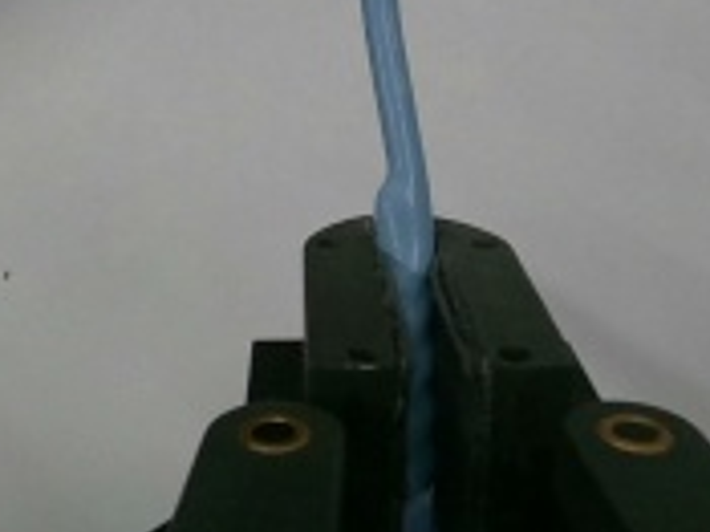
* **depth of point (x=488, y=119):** 19.8 cm.
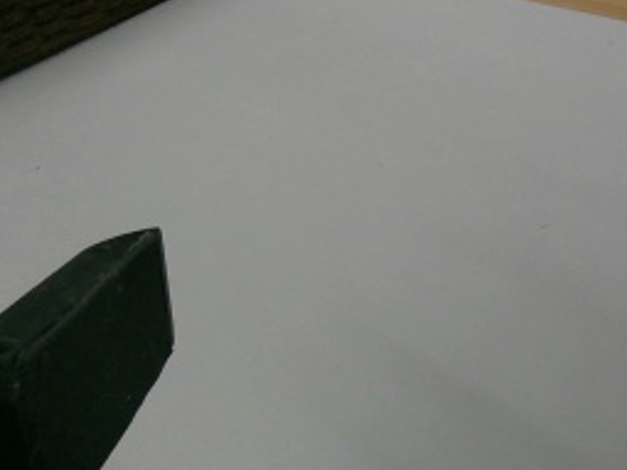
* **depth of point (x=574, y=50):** 34.2 cm.
